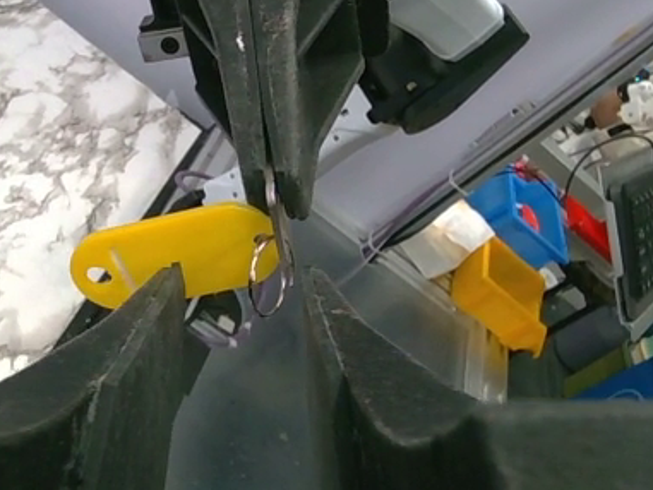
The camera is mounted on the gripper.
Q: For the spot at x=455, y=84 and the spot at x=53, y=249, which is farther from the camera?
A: the spot at x=53, y=249
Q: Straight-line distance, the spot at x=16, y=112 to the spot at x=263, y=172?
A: 27.9 inches
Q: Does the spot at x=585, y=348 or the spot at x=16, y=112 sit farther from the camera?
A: the spot at x=585, y=348
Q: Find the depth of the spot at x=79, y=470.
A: 2.6 inches
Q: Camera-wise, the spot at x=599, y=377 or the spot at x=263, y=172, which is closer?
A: the spot at x=263, y=172
